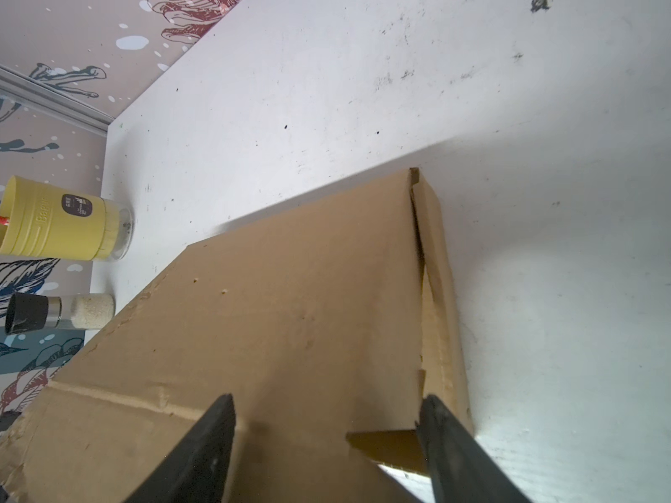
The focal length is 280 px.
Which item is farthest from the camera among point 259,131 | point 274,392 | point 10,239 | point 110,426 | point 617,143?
point 10,239

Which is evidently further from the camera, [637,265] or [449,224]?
[449,224]

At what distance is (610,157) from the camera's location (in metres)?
0.17

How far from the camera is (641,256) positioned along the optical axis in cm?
16.3

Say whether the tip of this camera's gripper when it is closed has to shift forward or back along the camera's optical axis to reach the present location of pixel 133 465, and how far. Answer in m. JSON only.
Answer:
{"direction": "forward", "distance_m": 0.026}

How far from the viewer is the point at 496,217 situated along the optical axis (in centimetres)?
20.3

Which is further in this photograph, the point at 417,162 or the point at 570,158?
the point at 417,162

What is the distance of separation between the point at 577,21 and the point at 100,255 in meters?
0.67

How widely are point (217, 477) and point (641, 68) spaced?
286mm

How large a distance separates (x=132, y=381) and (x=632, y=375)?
11.19 inches

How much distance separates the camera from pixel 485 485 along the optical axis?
0.202 feet

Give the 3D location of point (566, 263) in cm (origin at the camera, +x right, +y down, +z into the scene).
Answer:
(14.4, 0.6, 18.0)

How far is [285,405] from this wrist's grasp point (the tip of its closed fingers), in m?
0.02

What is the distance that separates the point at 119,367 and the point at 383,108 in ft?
0.93

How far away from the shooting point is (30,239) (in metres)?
0.41

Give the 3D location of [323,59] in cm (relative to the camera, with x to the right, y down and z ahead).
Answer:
(-1.4, -20.1, 31.2)

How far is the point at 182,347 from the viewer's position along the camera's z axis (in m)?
0.17

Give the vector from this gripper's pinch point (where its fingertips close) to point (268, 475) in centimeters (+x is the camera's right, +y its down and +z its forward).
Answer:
(-1.7, 1.7, -0.6)

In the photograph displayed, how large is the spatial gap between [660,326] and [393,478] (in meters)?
0.18

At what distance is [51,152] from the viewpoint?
0.62m

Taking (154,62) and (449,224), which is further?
(154,62)

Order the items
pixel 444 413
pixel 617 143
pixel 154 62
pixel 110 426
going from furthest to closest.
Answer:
pixel 154 62 > pixel 617 143 > pixel 110 426 > pixel 444 413

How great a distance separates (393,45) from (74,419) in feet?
1.19

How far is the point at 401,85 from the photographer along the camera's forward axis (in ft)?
0.84

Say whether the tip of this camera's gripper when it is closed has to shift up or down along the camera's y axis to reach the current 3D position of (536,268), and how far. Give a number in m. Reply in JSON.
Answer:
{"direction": "up", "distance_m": 0.039}

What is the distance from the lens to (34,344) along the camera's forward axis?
56.3 cm

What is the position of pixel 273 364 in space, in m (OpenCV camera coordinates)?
(-0.028, 0.046, 0.125)
